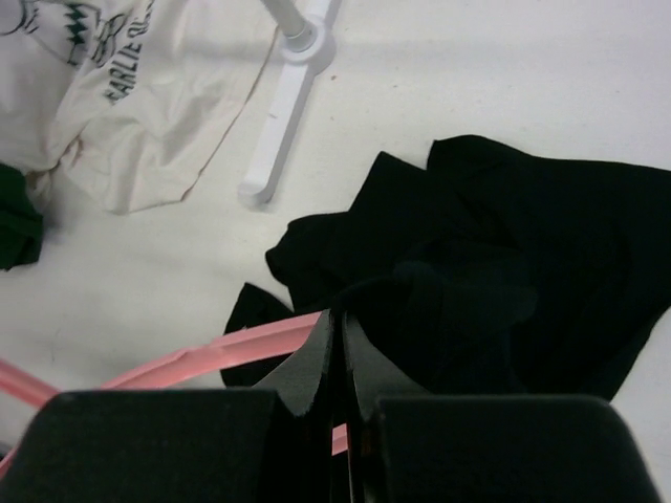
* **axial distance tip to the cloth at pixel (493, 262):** 5.3 in.
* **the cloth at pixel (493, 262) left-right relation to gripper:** Right.
